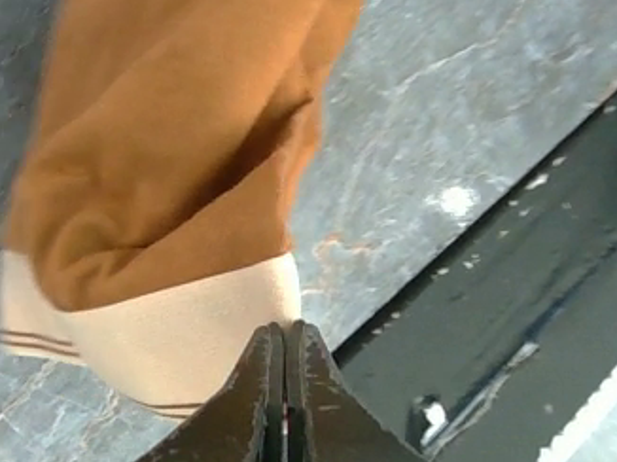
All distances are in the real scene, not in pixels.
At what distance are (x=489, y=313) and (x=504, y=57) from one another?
0.125m

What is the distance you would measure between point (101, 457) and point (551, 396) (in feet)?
0.738

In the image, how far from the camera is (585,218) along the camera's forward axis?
389mm

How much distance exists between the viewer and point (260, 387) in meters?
0.105

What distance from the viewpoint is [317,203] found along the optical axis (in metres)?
0.321

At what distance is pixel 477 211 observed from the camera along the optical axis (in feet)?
1.181

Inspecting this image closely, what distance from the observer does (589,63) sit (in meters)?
0.391

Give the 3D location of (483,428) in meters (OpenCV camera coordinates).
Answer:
(0.084, 0.096, 0.358)

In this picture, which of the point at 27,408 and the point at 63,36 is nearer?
the point at 63,36

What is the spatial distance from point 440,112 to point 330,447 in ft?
0.929

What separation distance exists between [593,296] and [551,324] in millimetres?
31

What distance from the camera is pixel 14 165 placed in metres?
0.266

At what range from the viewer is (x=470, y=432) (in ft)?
1.164

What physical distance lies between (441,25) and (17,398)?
244 millimetres

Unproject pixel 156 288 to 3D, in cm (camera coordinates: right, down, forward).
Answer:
(-3.2, 1.2, 15.5)

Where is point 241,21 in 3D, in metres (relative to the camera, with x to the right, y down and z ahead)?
(-0.016, -0.050, 0.177)

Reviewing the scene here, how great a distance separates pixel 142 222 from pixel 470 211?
0.208m

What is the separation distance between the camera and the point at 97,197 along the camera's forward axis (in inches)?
7.58

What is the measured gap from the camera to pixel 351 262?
0.329 m

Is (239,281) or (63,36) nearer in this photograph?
(239,281)

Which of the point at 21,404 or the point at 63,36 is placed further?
the point at 21,404

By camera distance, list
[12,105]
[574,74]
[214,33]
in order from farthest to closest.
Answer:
1. [574,74]
2. [12,105]
3. [214,33]

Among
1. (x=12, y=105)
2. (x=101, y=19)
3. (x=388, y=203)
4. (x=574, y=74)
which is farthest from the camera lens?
(x=574, y=74)
